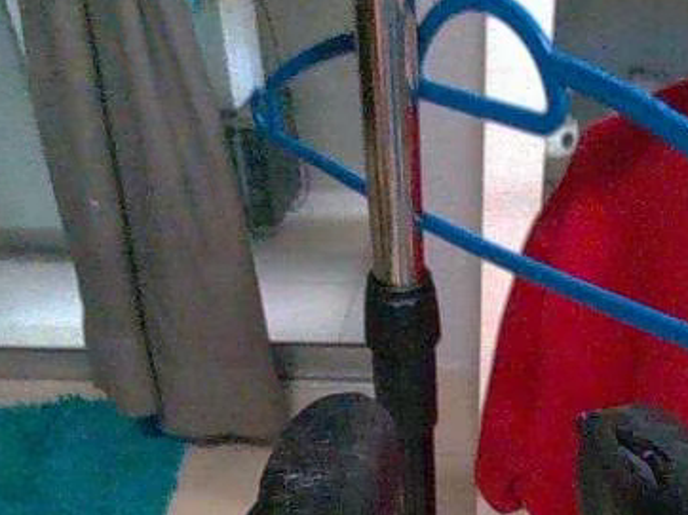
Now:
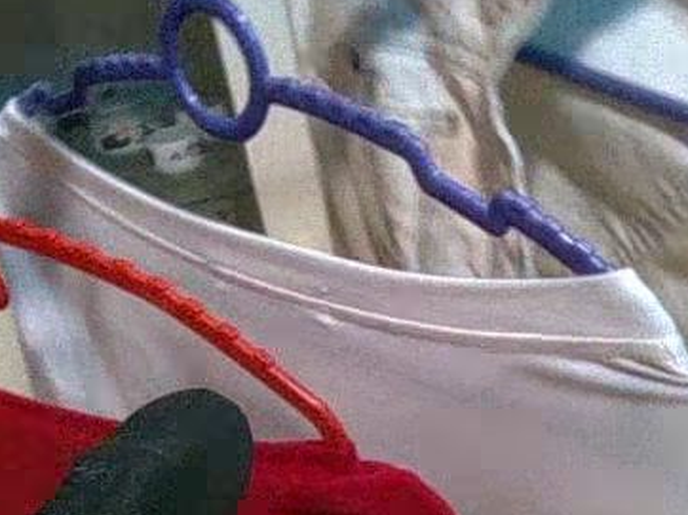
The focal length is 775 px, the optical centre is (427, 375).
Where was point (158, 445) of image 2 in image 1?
on the gripper
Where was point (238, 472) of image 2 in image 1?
on the gripper
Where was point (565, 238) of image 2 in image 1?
out of view
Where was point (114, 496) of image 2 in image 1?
on the gripper
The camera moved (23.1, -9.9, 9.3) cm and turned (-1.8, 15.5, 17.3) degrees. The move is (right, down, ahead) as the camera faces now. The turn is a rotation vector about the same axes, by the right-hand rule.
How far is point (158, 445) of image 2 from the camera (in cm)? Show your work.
Match in image 1: it moves with the camera, so can't triangulate
Depth ~ 8.0 cm
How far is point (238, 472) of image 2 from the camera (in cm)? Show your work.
Match in image 1: it moves with the camera, so can't triangulate
Depth ~ 9.7 cm
